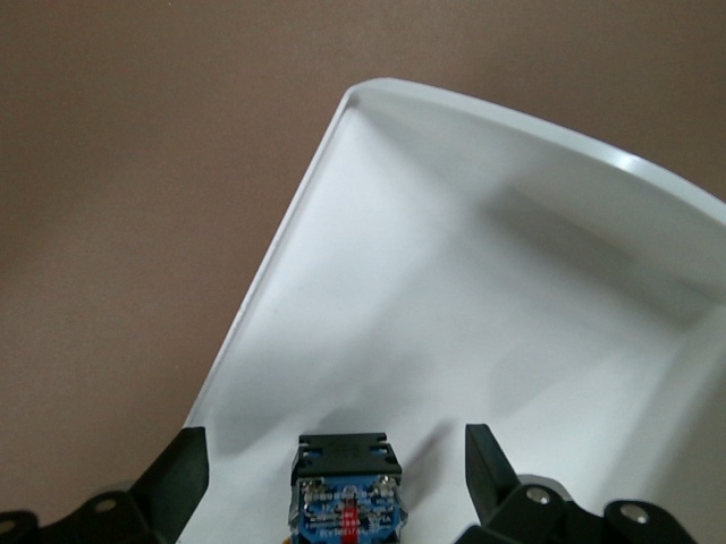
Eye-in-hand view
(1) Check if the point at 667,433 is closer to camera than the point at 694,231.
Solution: No.
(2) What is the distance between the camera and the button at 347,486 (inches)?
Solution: 5.3 inches.
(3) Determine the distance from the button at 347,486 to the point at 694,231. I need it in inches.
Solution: 4.9 inches.
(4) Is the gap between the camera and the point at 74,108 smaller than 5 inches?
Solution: No.
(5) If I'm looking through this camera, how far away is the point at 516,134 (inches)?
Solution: 4.5 inches.
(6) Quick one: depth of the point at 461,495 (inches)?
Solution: 6.8 inches.
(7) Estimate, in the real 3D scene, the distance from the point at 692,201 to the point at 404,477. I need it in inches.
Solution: 5.2 inches.
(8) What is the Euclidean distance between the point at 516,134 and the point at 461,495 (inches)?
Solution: 5.4 inches.
